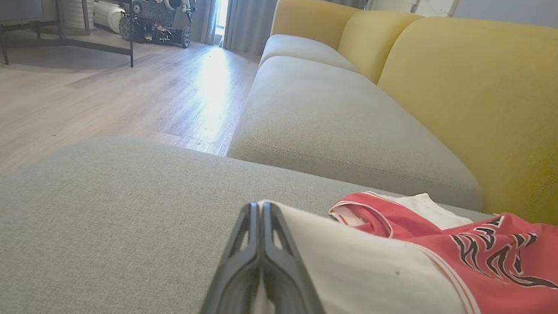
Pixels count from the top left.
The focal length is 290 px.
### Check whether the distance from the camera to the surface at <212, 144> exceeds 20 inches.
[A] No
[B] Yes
[B] Yes

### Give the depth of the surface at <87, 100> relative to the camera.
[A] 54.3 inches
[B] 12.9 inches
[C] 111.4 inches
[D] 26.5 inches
[A] 54.3 inches

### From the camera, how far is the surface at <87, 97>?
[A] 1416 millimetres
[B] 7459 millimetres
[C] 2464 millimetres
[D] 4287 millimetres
[A] 1416 millimetres

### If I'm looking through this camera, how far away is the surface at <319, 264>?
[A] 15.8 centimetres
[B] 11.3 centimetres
[B] 11.3 centimetres

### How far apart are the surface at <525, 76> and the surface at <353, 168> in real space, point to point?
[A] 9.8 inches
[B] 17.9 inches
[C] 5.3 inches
[B] 17.9 inches

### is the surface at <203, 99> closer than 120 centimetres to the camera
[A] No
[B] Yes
[A] No

